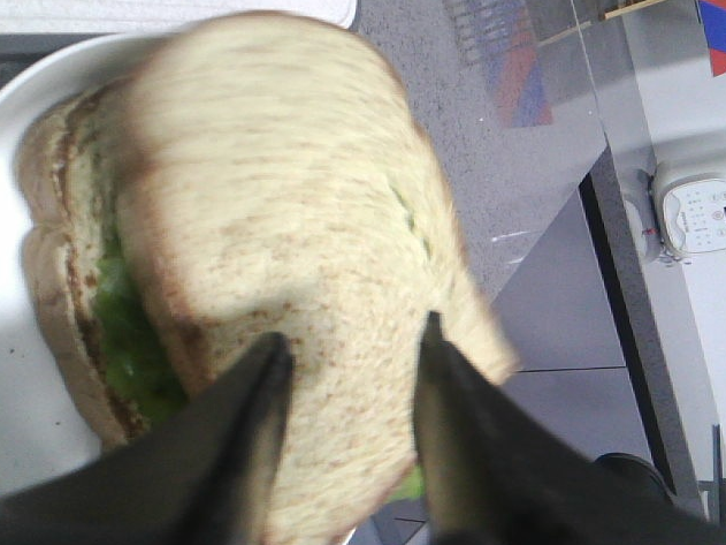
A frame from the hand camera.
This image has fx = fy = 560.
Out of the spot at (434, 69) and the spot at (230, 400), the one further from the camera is the spot at (434, 69).
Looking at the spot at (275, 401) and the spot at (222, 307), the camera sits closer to the spot at (275, 401).
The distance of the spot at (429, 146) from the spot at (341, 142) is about 2.0 in.
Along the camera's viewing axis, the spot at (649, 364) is 38.4 in out.
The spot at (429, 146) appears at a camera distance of 8.1 in.
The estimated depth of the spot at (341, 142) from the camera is 6.6 in.
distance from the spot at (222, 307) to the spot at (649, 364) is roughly 39.3 in
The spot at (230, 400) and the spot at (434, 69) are 13.6 in apart.
